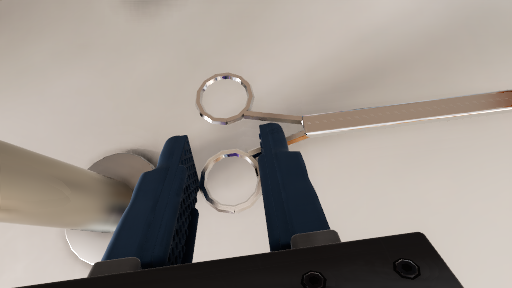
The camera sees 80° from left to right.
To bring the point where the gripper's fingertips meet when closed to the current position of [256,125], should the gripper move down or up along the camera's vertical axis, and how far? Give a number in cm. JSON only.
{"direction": "up", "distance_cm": 2.1}

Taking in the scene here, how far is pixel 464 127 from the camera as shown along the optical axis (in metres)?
0.227

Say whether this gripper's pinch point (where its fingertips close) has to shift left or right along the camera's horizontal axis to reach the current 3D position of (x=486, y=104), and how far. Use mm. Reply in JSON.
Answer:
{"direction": "right", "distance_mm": 134}

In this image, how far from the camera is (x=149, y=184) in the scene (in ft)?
0.363

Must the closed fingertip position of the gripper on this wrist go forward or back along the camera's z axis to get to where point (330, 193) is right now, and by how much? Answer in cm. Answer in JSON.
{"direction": "forward", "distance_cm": 8.2}

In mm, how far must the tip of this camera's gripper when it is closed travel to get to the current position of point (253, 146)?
112

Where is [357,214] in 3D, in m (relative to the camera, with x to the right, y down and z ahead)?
(0.074, 0.052, 0.225)

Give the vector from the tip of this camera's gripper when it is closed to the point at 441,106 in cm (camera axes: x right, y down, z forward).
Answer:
(11.1, -2.5, 0.9)

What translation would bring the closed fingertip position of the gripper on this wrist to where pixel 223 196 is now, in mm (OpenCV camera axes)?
(-13, 39, 103)

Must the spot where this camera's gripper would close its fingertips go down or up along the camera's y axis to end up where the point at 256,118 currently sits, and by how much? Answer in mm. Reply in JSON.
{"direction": "up", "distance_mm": 19}

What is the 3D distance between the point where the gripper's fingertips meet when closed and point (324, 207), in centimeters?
11.2

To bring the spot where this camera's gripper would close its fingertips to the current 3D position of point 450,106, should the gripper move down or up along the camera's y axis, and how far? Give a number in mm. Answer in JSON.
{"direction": "up", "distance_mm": 25}

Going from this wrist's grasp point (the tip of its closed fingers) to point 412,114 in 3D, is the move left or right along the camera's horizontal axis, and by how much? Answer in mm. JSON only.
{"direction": "right", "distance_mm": 96}

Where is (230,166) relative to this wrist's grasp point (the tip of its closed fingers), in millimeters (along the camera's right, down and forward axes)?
(-8, 14, 111)

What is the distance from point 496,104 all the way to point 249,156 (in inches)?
5.18

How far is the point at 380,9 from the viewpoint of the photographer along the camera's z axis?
277mm

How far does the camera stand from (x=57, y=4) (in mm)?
401

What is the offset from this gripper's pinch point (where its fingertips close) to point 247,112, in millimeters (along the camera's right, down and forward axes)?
(9, -22, 14)
